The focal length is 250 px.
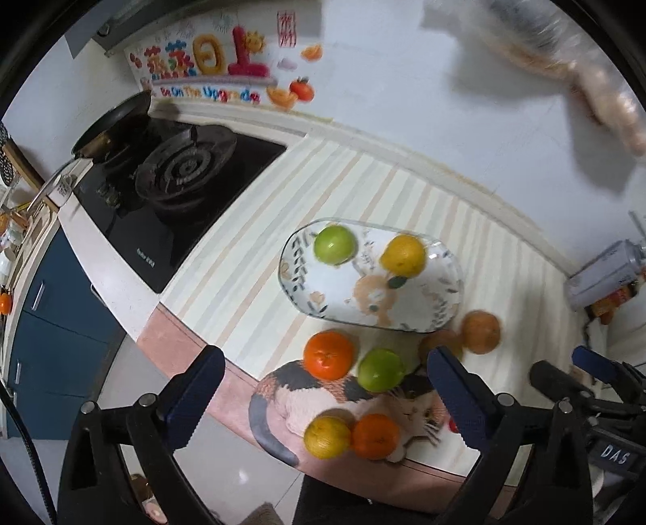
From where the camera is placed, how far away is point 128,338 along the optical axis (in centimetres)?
103.6

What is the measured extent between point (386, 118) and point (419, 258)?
11.14 inches

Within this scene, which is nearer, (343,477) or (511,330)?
(343,477)

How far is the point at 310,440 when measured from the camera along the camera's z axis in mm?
243

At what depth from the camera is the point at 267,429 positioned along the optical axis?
0.927ft

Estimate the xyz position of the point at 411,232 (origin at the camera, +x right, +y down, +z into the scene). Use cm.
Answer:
(15.0, -7.2, 40.6)

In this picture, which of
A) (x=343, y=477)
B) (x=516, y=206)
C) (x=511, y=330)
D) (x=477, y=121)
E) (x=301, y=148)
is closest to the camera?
(x=343, y=477)

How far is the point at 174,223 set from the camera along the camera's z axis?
40.6 cm

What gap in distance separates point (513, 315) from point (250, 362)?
0.447 m

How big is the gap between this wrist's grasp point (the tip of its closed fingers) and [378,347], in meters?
0.224

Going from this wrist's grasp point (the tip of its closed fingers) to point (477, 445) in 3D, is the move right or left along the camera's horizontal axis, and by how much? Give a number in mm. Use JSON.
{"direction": "right", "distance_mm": 51}

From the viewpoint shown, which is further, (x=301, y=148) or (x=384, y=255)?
(x=301, y=148)

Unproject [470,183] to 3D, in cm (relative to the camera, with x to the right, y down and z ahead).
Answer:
(29.0, -17.9, 40.5)

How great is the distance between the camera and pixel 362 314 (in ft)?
1.100

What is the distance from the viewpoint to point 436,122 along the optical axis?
34.2 cm

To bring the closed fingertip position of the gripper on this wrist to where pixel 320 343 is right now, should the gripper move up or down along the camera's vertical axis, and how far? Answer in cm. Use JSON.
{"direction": "down", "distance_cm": 4.8}

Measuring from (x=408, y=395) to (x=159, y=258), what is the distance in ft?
1.530

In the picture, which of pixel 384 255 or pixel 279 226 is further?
pixel 279 226

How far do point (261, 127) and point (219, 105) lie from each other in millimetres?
172

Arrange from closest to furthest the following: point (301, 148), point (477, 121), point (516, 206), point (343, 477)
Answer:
1. point (343, 477)
2. point (477, 121)
3. point (516, 206)
4. point (301, 148)

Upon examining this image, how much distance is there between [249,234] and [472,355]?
0.414 meters

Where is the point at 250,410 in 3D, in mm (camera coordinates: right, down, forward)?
(-101, 187, 292)

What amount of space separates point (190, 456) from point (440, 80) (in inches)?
61.34

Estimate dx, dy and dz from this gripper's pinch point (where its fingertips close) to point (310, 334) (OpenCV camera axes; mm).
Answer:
(-19, 48, 207)

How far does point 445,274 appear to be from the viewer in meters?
0.357

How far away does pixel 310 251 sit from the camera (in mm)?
376

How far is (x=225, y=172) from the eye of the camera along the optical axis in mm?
456
